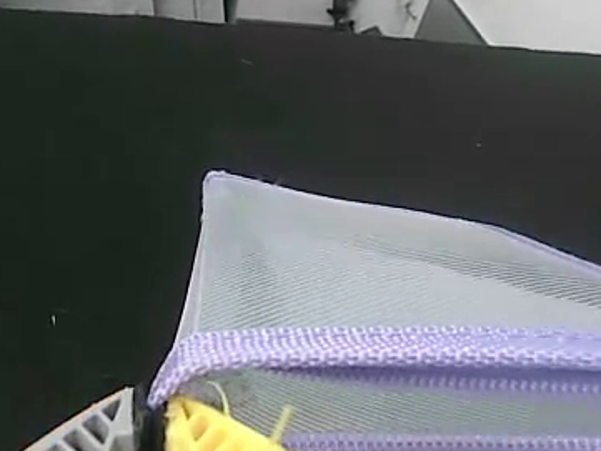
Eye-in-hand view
Between the surface at <34, 217> and the surface at <400, 143>, the one closer to the camera is the surface at <34, 217>.
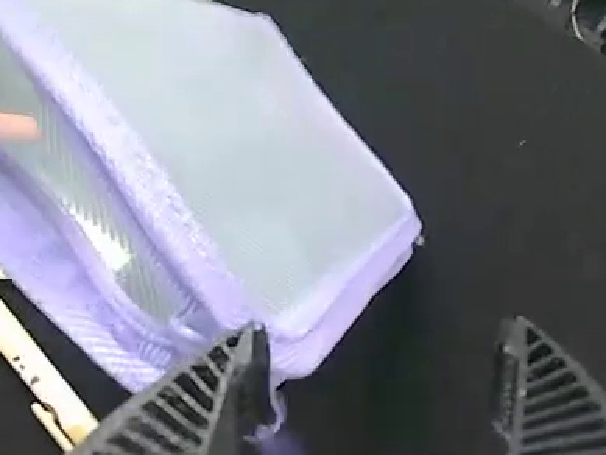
Between the surface at <449, 293> and the surface at <461, 64>, the one closer to the camera is the surface at <449, 293>.
